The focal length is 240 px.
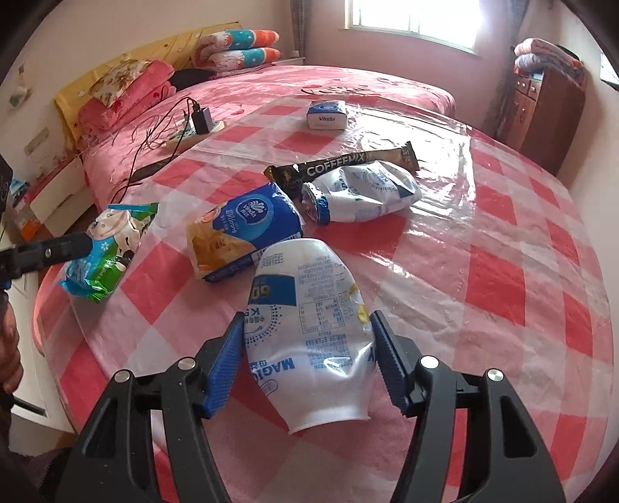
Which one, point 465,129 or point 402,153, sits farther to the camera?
point 465,129

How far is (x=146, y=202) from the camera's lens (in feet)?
0.70

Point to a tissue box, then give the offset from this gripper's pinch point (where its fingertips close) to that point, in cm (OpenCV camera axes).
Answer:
[326, 114], offset (1.8, -22.3, 14.6)

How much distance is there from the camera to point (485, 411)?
4.7 cm

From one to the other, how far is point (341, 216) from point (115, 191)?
0.62m

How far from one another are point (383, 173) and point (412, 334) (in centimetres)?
12.6

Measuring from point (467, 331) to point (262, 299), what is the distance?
4.74 inches

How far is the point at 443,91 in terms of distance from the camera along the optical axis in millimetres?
1052

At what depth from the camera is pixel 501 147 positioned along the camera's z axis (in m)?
0.29

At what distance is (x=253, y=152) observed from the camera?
10.10 inches

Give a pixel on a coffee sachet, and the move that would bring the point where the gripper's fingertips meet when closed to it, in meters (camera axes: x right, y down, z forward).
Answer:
(332, 165), offset (0.016, -0.111, 0.058)

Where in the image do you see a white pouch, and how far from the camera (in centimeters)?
[364, 194], 16.7 centimeters

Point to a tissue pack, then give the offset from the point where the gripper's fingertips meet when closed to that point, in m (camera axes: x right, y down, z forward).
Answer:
[244,228], offset (-0.044, -0.054, 0.018)

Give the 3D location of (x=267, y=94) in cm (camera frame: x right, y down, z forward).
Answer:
(-18.0, -64.5, 78.5)

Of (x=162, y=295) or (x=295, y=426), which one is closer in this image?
(x=295, y=426)

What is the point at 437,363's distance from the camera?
70 millimetres

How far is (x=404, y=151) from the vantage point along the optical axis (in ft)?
0.68

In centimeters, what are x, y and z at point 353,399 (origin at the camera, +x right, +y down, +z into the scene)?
(1.7, 5.7, 8.2)

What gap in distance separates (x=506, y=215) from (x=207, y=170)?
1.071ft

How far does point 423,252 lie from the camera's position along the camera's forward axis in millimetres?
155

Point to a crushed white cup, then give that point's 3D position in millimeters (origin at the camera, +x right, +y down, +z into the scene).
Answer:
(310, 329), at (-1, 31, 98)
